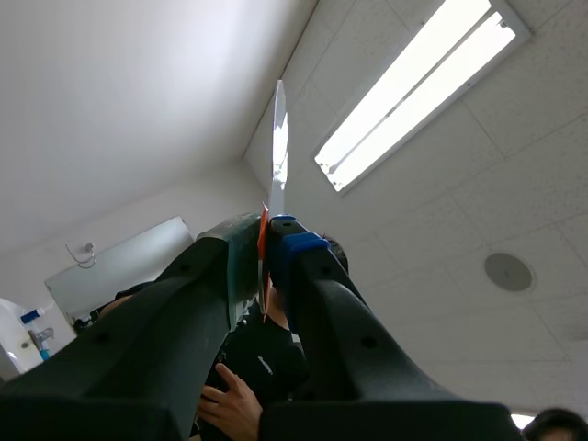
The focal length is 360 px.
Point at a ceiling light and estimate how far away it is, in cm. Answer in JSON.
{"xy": [466, 34], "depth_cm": 112.0}
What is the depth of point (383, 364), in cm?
6.0
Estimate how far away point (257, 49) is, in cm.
156.4
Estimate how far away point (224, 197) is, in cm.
250.0
